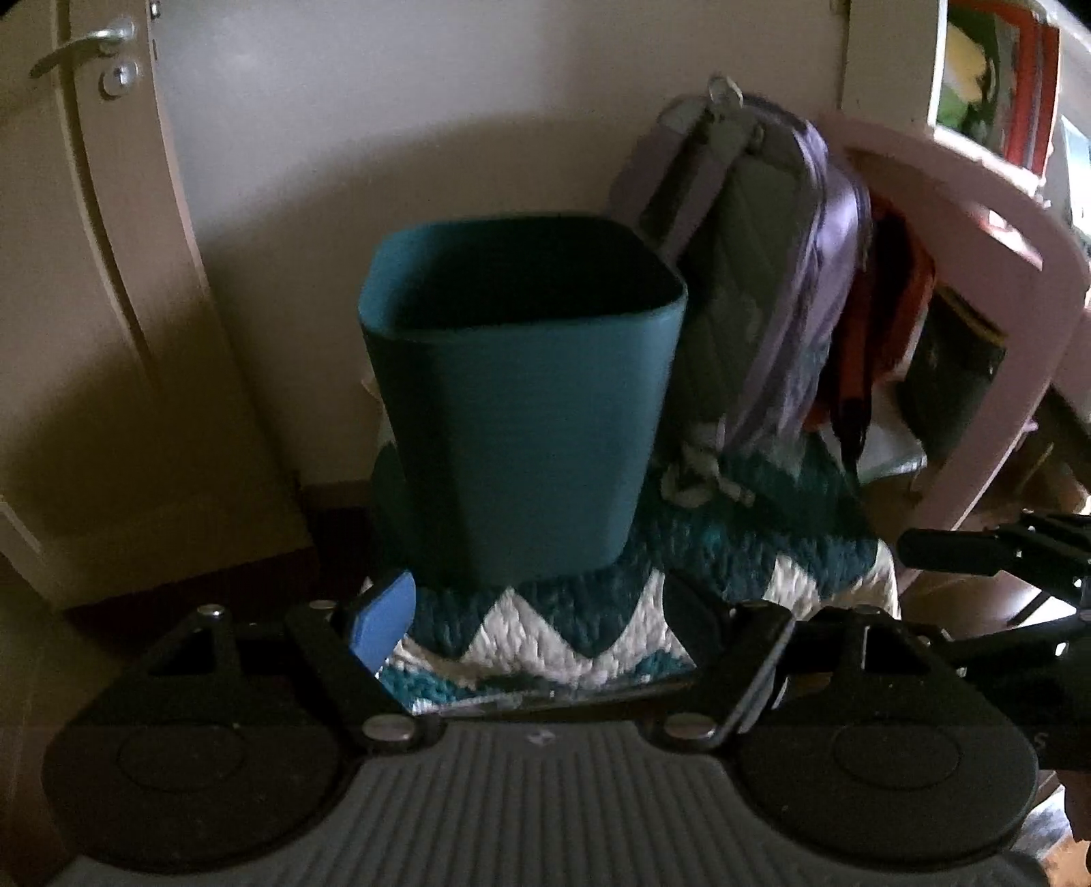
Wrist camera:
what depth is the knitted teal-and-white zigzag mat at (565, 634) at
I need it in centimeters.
About 45.8 centimeters.
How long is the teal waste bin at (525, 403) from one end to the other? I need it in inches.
About 13.3 inches.
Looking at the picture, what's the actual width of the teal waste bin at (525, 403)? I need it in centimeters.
About 18.9 centimeters.
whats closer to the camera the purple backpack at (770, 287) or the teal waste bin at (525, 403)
The teal waste bin.
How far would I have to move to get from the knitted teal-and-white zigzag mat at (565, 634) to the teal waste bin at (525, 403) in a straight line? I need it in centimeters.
About 24.7 centimeters.
